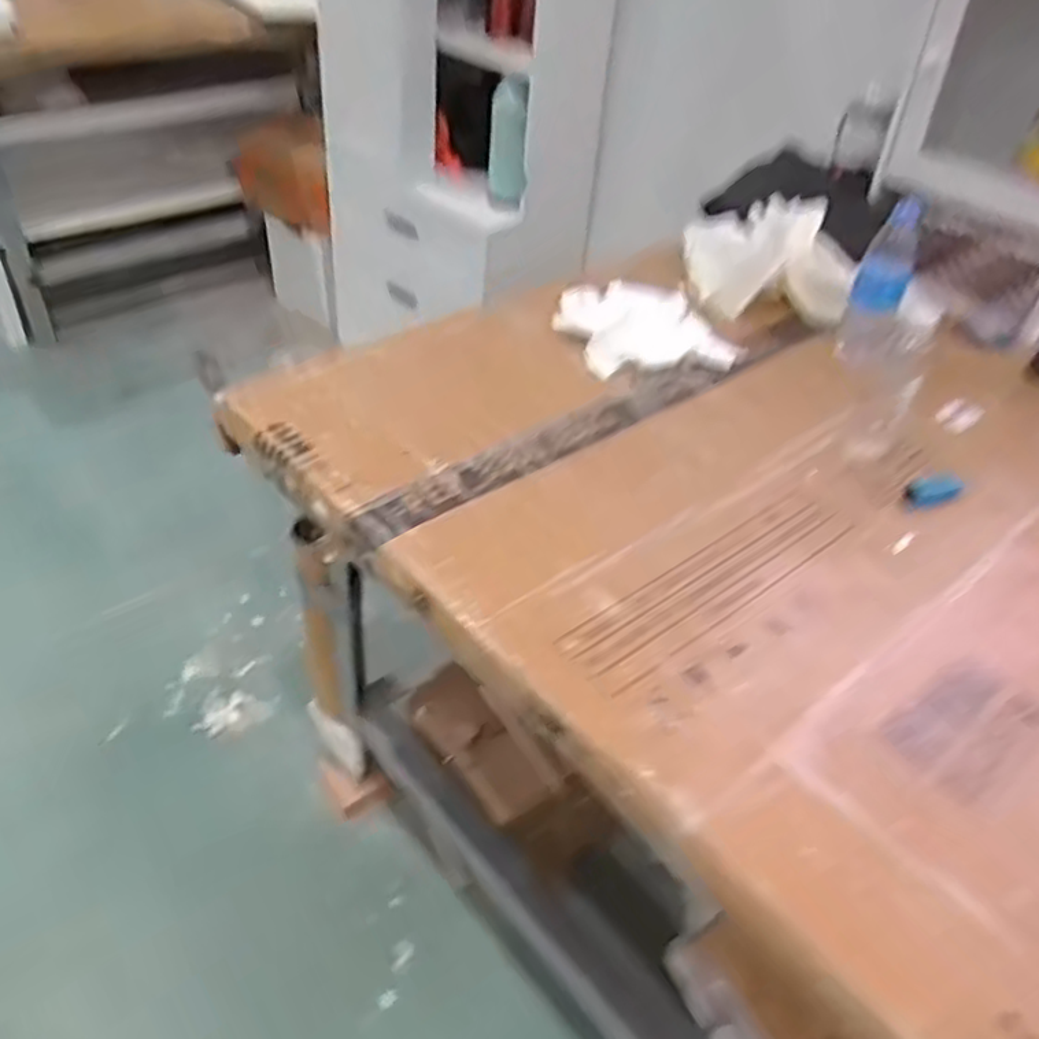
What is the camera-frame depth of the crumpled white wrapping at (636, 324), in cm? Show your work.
Edge pixels: (553, 318), (742, 352)
Actual span parallel to the image plane: about 28.2 cm
Span in pixels = sqrt((742 - 553)^2 + (352 - 318)^2) = 192 px
Focal length: about 880 px
Distance = focal length * actual span / span in pixels = 880 * 28.2 / 192 = 129.2 cm
